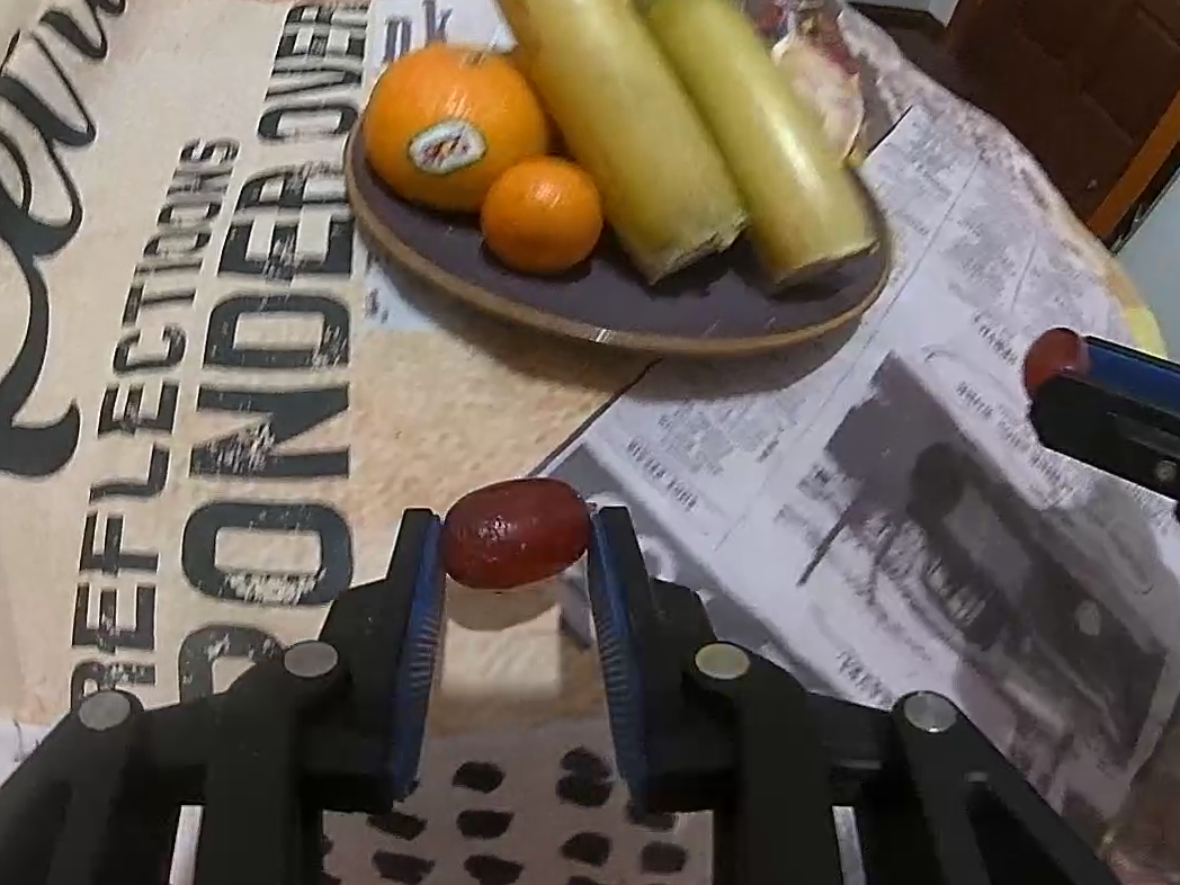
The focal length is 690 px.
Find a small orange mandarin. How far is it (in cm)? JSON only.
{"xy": [541, 208], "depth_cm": 18.9}
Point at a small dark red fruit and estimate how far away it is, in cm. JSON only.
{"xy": [509, 534], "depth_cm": 11.5}
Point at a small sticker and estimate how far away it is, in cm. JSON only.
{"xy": [440, 148], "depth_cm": 19.3}
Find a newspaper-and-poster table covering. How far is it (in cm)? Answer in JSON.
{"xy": [27, 382], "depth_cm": 16.5}
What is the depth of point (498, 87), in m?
0.198
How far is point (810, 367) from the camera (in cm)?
20.8
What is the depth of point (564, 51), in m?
0.185
